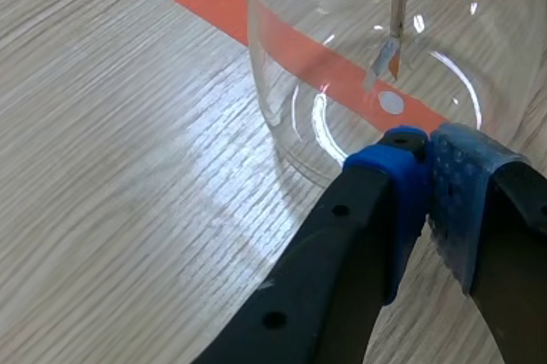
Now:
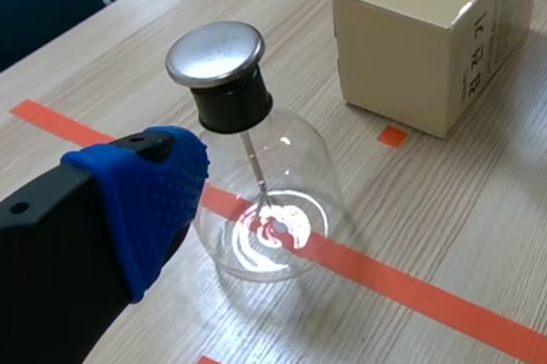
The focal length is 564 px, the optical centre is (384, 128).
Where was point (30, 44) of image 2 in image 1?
out of view
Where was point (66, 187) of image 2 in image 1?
on the gripper
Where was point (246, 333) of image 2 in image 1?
hidden
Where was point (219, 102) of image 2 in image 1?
out of view
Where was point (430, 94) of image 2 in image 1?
out of view
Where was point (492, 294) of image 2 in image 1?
out of view
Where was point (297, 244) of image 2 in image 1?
hidden
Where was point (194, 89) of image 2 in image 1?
out of view
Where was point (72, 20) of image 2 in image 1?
out of view
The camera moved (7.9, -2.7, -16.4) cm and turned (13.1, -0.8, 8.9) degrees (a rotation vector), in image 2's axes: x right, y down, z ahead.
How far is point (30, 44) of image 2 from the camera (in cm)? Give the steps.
Match in image 1: out of view, so can't triangulate
Depth ≈ 59.4 cm
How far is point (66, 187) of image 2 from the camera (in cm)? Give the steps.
Match in image 1: it moves with the camera, so can't triangulate
Depth ≈ 8.0 cm
